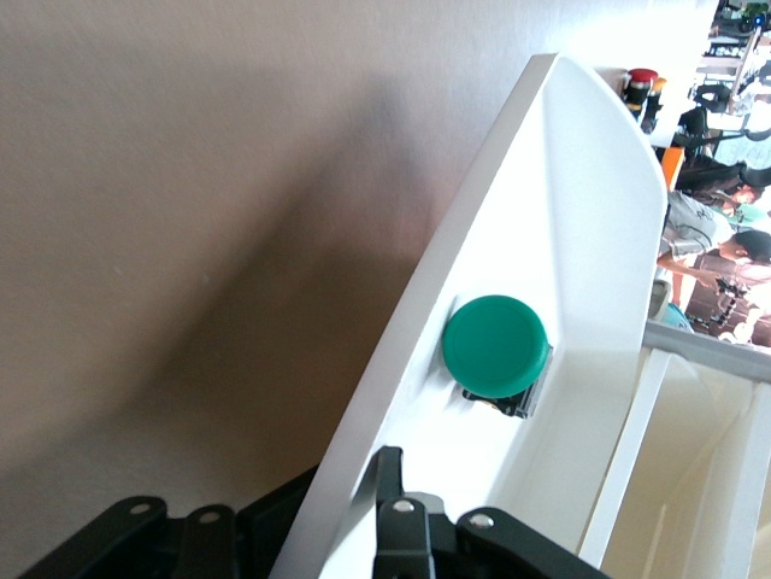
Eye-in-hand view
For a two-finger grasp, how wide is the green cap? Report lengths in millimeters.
Roughly 40 mm.
